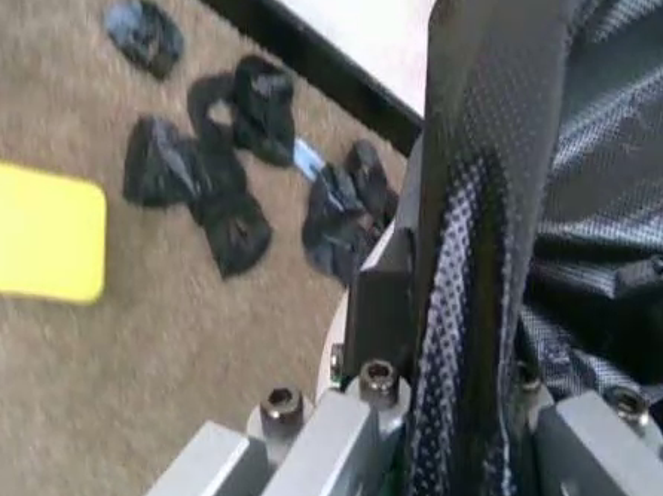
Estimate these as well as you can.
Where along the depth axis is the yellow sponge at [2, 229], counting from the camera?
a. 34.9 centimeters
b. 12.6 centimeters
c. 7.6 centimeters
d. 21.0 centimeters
a.
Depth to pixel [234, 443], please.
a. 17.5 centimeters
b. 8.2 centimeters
b.
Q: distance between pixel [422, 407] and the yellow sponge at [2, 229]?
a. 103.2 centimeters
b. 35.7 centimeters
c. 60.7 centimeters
b.
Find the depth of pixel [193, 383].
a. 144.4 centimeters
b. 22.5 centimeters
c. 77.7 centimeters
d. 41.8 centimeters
d.
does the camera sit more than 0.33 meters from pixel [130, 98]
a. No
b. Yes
b.
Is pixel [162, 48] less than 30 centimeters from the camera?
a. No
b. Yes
a.
